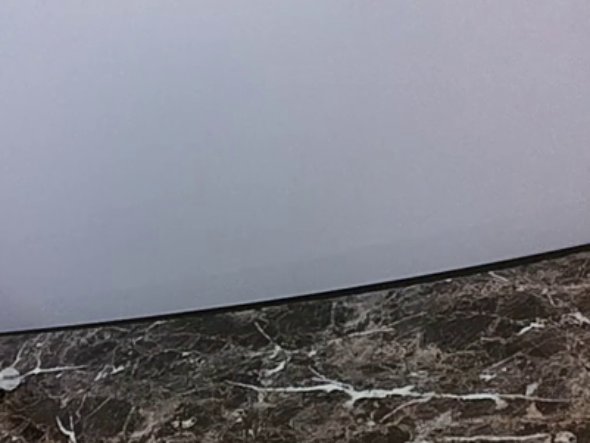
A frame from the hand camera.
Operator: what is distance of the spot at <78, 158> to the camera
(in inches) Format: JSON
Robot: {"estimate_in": 22.5}
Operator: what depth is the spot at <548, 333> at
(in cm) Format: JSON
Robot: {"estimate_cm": 41.3}
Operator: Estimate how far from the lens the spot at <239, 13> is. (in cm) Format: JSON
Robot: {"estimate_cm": 45.0}
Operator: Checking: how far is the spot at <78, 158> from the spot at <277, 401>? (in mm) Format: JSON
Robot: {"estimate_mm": 367}
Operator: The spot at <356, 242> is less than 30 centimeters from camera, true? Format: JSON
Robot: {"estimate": false}
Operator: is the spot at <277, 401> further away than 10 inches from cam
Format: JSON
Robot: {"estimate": true}
